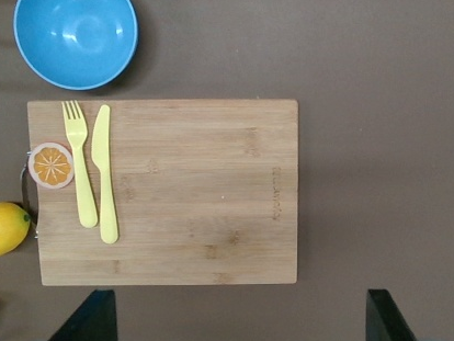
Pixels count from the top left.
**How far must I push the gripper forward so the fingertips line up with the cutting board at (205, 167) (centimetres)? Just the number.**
36.5

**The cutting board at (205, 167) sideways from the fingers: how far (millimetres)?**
left by 69

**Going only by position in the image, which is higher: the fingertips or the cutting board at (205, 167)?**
the cutting board at (205, 167)

